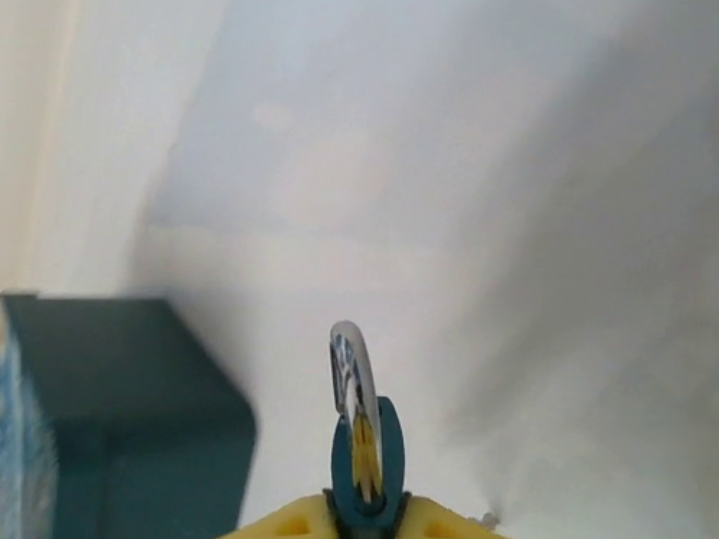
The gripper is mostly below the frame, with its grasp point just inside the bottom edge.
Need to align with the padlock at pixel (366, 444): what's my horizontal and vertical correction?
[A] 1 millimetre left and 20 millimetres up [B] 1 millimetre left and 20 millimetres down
[A]
